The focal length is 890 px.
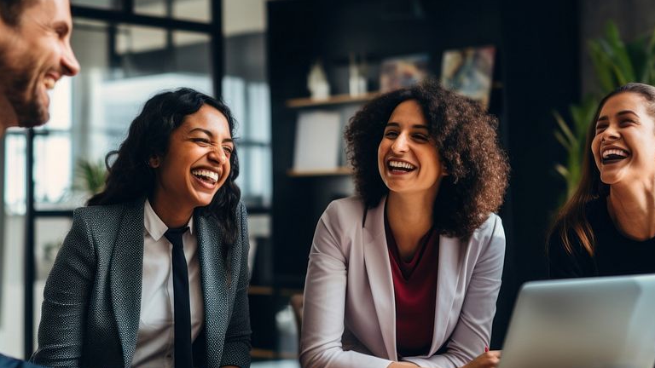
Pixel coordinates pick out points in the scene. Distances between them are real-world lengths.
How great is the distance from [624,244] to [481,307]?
38 centimetres

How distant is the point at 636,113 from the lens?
2.23m

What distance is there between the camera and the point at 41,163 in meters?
4.56

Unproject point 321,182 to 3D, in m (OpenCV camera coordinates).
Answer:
(-0.04, -0.01, 6.13)

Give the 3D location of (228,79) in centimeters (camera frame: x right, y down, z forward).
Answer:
(-71, -74, 633)

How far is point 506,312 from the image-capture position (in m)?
4.74

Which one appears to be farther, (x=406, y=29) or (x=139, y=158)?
(x=406, y=29)

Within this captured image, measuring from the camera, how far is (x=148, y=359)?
2.07 metres

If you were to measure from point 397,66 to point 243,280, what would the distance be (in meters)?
3.64

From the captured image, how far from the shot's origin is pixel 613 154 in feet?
7.26

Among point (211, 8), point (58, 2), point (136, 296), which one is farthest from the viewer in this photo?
point (211, 8)

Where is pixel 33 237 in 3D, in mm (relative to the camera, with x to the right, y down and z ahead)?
(-1508, 274, 4535)

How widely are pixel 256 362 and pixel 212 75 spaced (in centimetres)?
208

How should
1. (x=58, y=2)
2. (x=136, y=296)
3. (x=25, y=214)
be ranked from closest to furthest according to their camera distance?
(x=58, y=2)
(x=136, y=296)
(x=25, y=214)

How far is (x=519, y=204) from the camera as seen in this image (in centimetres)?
496

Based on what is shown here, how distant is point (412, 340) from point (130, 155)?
840 mm

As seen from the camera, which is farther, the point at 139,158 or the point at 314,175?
the point at 314,175

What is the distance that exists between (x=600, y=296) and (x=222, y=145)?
1163mm

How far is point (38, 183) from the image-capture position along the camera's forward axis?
179 inches

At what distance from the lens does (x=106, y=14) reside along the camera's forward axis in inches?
192

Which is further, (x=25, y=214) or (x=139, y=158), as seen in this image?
(x=25, y=214)

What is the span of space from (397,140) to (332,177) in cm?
377

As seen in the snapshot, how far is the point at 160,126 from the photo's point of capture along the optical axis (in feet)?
7.15
